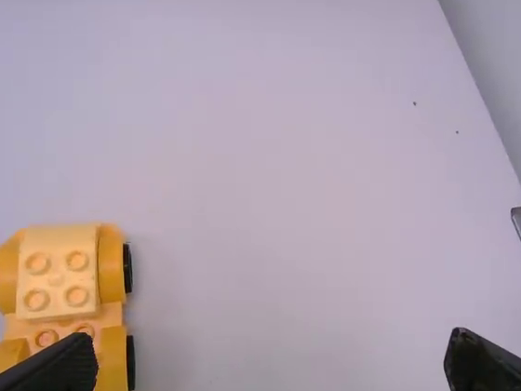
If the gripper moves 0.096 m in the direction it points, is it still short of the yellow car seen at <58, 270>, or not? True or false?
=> False.
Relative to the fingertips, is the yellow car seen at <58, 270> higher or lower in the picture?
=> Higher.
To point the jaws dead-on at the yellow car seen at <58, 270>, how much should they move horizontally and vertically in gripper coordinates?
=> Left by 0.096 m / down by 0.021 m.
